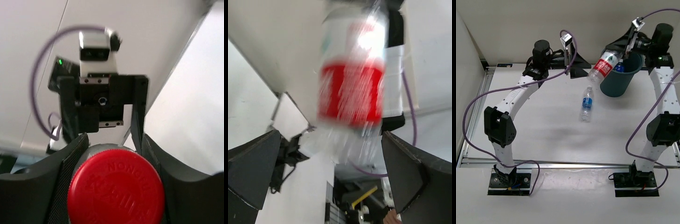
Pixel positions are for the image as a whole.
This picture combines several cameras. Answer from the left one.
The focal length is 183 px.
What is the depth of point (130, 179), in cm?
7.5
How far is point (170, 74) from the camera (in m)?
0.90
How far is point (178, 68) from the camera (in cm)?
85.4
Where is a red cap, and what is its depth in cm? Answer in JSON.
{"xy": [115, 193], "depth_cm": 7.2}
